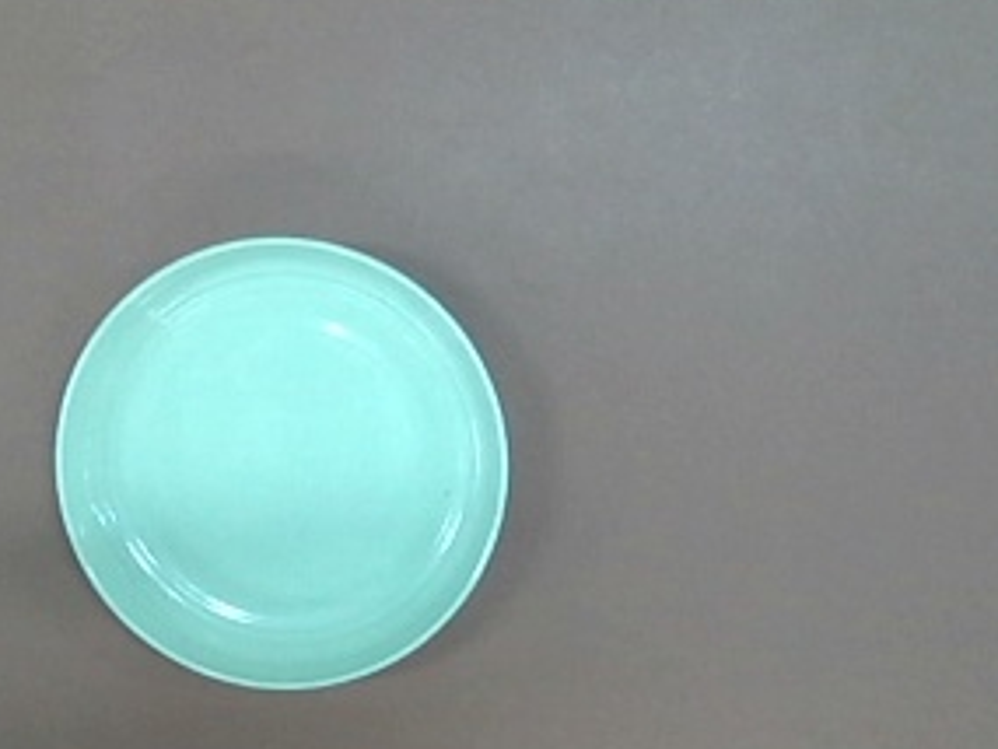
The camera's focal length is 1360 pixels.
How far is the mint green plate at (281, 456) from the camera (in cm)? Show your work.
True size: about 19.7 cm
Opposite edges: (57, 463), (506, 463)
Size in pixels = 506 - 57 = 449 px
Distance = focal length * true size / size in pixels = 1360 * 19.7 / 449 = 59.7 cm
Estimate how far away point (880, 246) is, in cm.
58.2
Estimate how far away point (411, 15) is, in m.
0.574
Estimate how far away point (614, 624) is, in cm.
62.3
